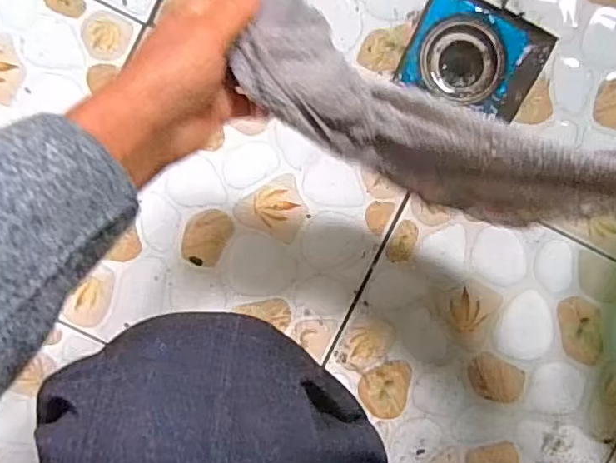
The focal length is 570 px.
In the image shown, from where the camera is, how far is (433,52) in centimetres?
58.6

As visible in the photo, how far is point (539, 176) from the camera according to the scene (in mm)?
323

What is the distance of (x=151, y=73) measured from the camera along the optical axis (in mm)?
321

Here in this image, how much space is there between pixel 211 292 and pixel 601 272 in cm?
39.3

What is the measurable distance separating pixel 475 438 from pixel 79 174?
44.3cm

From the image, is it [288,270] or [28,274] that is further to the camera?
[288,270]

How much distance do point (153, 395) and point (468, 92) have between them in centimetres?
47.4

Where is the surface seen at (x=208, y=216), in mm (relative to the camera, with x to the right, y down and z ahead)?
(-94, -12, 602)

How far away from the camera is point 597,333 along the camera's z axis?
0.528 m

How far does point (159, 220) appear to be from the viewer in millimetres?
607

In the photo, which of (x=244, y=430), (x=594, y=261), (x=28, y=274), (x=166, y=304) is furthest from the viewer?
(x=166, y=304)

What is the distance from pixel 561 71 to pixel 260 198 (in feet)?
1.071

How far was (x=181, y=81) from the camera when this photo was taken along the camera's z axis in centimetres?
33.0

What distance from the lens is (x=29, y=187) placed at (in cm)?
29.1

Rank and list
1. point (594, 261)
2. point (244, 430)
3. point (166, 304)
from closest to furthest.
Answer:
point (244, 430), point (594, 261), point (166, 304)

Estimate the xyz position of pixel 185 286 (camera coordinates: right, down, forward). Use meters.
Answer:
(-0.118, 0.058, 0.602)

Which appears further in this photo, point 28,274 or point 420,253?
point 420,253

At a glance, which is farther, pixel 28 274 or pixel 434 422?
pixel 434 422

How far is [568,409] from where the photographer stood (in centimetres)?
53.3

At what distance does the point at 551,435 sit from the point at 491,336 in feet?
0.391

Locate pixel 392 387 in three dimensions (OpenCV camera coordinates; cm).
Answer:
(8.8, 16.1, 56.6)

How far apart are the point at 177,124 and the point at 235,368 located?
0.562ft

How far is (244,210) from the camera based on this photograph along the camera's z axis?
23.50 inches
